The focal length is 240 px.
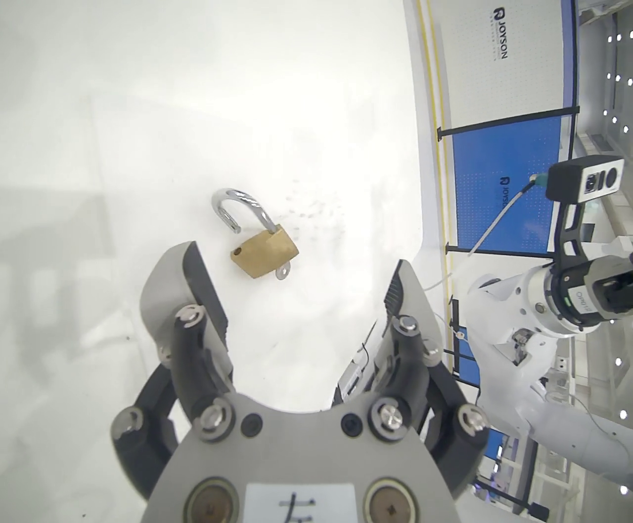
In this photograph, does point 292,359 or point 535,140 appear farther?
point 535,140

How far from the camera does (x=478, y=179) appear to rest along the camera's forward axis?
2.535 m

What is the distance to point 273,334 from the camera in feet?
0.779

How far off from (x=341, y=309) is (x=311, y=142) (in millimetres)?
208

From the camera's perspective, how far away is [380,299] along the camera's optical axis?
413 millimetres

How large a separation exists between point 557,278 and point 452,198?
3.132 m

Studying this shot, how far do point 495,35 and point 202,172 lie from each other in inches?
118.76

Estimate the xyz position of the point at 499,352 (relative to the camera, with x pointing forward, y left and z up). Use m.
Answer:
(0.301, -0.256, -0.121)

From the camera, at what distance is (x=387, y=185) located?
376 millimetres

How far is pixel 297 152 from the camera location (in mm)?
228

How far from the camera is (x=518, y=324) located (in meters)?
0.252

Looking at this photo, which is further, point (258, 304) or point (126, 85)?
point (258, 304)

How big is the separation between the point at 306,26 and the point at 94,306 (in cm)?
29.1

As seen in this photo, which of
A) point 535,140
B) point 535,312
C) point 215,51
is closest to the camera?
point 215,51

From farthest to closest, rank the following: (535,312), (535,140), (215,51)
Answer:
1. (535,140)
2. (535,312)
3. (215,51)

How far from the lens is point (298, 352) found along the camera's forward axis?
27.0 cm

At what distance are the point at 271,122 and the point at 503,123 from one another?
298.2 centimetres

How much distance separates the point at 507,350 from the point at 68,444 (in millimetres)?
437

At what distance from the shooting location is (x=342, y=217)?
29.6 centimetres

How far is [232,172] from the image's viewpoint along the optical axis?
0.182 metres

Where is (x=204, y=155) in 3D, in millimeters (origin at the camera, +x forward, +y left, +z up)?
(165, 73, 75)

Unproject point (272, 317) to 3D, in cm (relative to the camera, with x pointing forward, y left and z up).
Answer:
(23.3, 3.4, -5.4)
